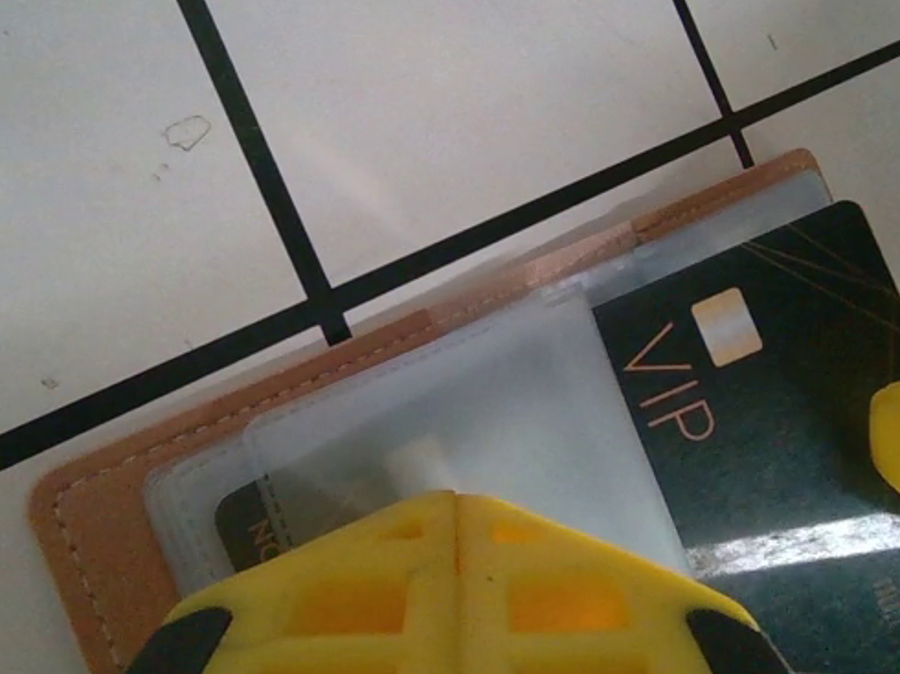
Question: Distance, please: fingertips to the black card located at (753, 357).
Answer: 55 millimeters.

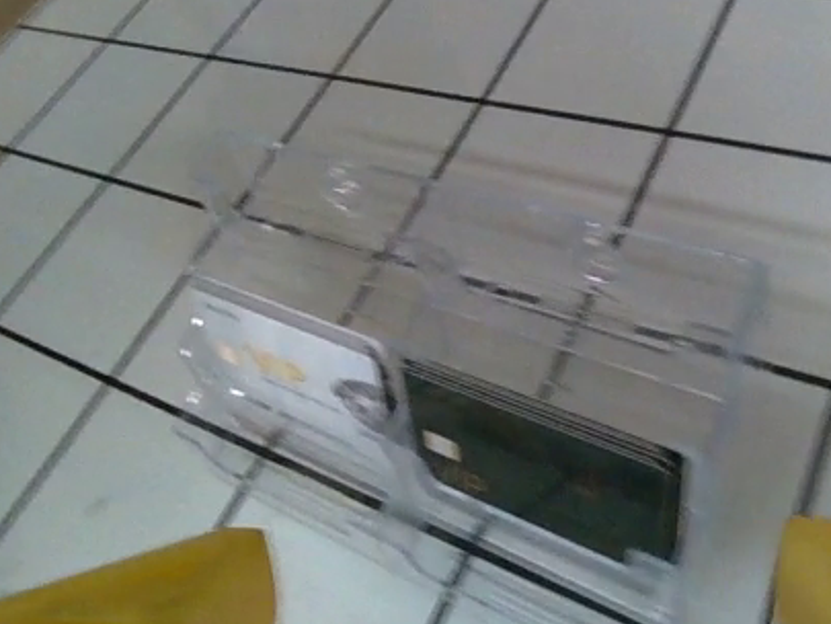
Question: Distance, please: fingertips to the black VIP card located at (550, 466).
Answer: 135 millimeters.

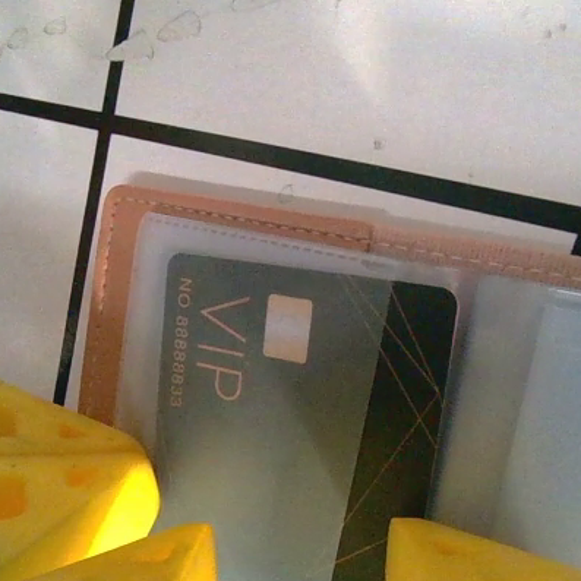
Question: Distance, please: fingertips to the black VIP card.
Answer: 29 millimeters.

